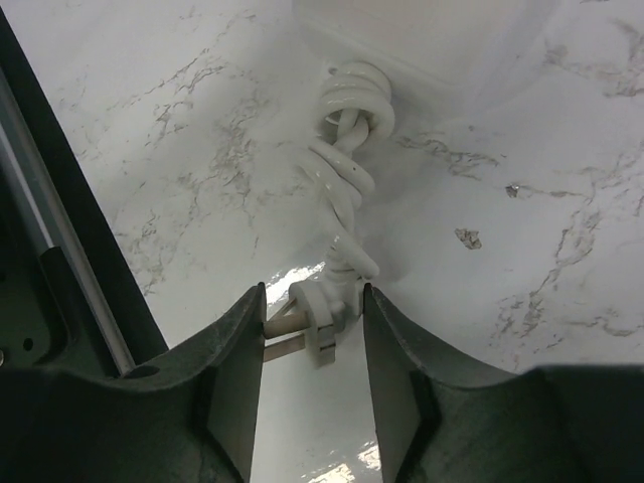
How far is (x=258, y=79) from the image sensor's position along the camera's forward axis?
186 mm

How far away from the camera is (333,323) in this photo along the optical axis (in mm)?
138

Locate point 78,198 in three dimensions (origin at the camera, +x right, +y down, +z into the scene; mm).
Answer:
(-131, -24, 212)

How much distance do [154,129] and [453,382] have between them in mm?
190

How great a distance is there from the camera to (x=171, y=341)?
184 millimetres

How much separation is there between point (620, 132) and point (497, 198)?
0.049 meters

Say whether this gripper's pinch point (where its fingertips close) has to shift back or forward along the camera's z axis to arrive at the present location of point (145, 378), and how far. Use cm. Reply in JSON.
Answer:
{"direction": "back", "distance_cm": 8.0}

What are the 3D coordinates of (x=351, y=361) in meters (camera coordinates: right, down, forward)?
(0.013, 0.049, 0.161)

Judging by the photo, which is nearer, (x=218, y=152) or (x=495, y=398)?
(x=495, y=398)

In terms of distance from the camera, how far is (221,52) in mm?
193

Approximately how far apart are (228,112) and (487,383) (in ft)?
0.550

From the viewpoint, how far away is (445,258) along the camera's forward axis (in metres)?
0.155

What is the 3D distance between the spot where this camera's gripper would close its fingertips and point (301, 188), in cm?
5.2

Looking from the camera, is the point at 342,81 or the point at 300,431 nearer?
the point at 342,81

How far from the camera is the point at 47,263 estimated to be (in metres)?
0.206

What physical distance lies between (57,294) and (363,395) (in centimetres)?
16.4

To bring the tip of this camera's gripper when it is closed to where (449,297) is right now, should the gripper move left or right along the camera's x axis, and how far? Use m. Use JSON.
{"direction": "right", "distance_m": 0.052}

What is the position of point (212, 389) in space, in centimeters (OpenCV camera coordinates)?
(-1.9, 2.6, 6.8)

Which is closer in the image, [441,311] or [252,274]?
[441,311]

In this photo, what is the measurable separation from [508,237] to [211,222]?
12.8 cm

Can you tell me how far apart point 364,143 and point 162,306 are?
12.0cm

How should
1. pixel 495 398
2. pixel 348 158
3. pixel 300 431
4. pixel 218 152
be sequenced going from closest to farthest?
1. pixel 495 398
2. pixel 348 158
3. pixel 300 431
4. pixel 218 152

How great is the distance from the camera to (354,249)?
13.5cm

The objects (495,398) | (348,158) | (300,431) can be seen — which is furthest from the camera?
(300,431)

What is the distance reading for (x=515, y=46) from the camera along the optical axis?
0.512 feet

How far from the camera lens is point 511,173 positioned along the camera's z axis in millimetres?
152

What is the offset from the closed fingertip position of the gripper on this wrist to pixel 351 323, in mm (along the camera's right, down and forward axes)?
(15, 12, 12)
